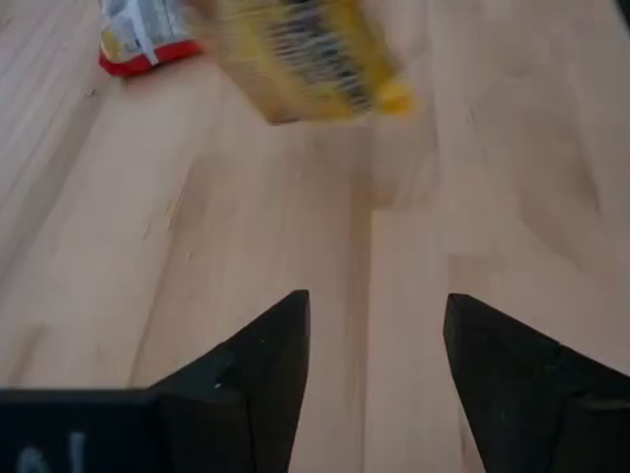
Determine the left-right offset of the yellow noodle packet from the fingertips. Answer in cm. left by 3.4 cm
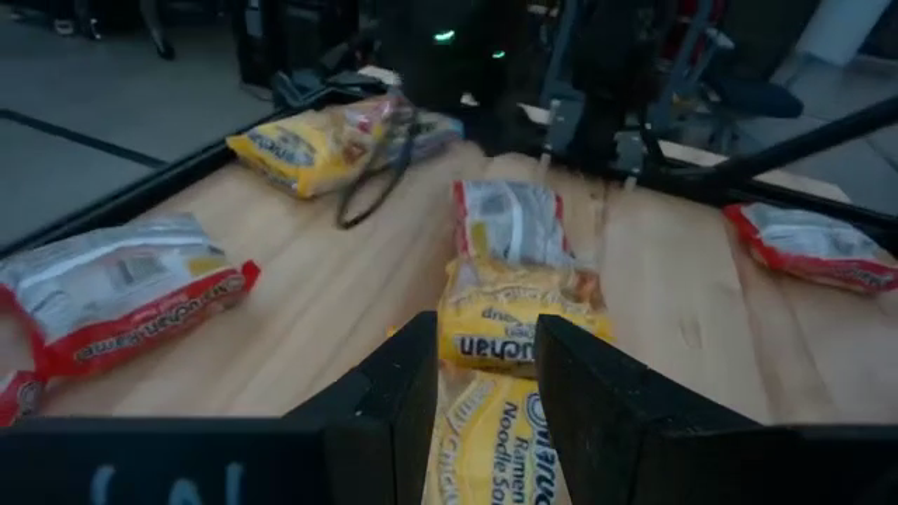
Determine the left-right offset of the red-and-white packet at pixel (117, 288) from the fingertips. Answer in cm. left by 21.4 cm
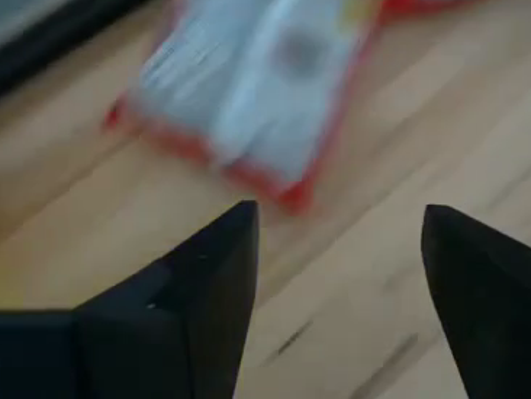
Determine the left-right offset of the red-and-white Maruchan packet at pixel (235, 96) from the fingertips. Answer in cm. left by 4.7 cm
